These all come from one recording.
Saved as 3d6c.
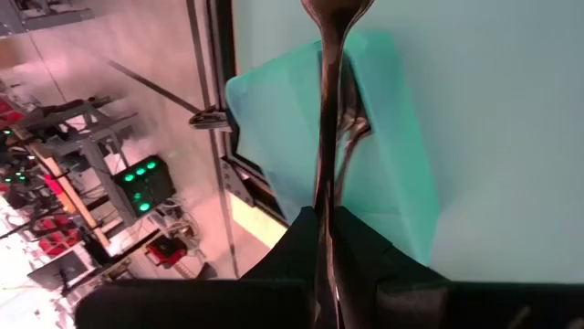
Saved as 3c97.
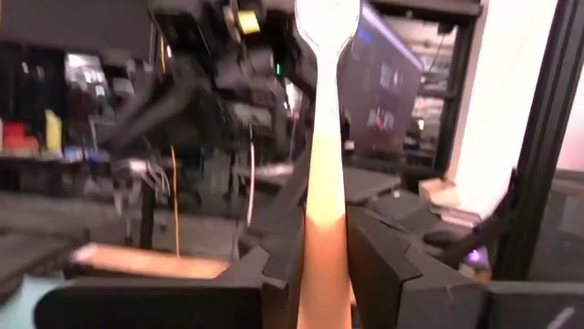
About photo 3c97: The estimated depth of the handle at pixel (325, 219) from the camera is 0.3ft.
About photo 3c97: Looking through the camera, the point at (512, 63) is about 8.5ft away.
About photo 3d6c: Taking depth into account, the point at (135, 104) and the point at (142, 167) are 2.0ft apart.
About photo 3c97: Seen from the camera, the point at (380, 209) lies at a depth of 2.9ft.
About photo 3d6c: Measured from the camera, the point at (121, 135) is 10.5ft away.
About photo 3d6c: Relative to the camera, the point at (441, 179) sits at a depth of 0.8ft.
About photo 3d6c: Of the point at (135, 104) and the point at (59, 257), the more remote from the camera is the point at (59, 257).
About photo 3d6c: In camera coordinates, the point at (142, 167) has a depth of 9.6ft.
